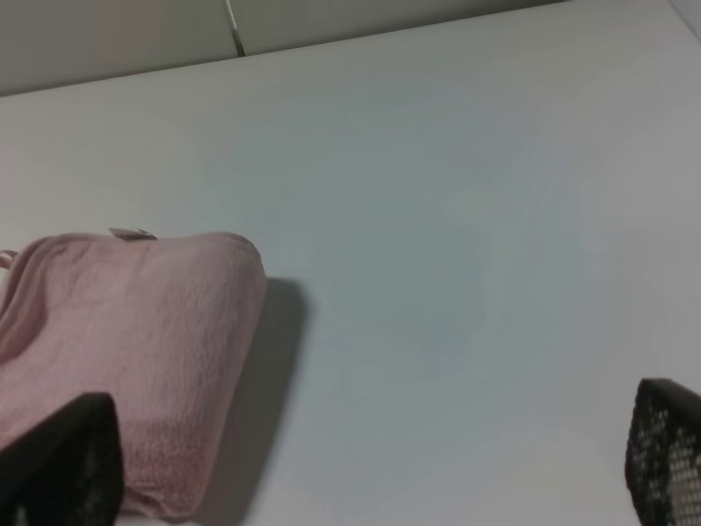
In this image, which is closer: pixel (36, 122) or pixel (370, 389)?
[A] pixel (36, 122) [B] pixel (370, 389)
B
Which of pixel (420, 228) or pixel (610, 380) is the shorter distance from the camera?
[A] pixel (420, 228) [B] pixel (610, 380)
B
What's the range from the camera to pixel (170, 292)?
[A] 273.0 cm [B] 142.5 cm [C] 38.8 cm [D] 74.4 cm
C
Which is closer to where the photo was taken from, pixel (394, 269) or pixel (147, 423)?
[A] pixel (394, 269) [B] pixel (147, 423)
B
